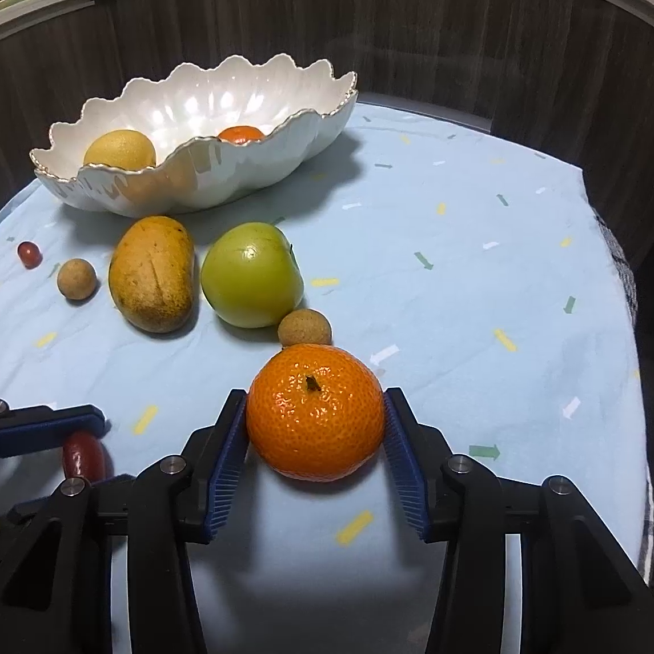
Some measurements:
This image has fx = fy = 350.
For this image, determine the depth of the light blue cloth. Roughly is fine. -> 10 inches
Which one is more in the foreground, the small tan fruit located at column 304, row 325 or the white scalloped bowl? -> The small tan fruit
For the large orange located at column 314, row 402, is its width over 3 inches? -> Nope
How far apart, point to point, are the large orange located at column 314, row 402 and the white scalloped bowl located at column 187, row 111? Roughly is fine. -> 15 inches
